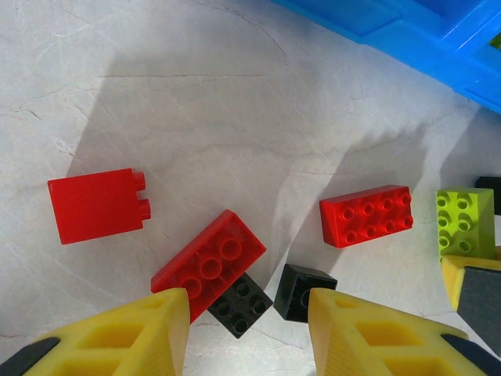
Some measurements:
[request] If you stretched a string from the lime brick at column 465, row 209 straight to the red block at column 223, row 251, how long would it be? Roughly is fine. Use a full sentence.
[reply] In the real scene, the lime brick at column 465, row 209 and the red block at column 223, row 251 are separated by 18 centimeters, point to point.
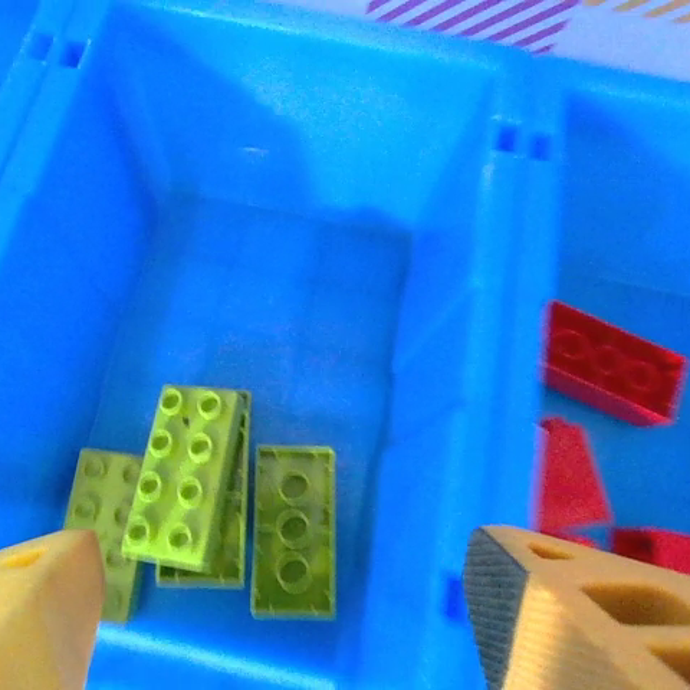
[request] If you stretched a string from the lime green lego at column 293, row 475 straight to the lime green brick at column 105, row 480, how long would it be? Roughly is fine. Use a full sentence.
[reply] In the real scene, the lime green lego at column 293, row 475 and the lime green brick at column 105, row 480 are separated by 8 centimeters, point to point.
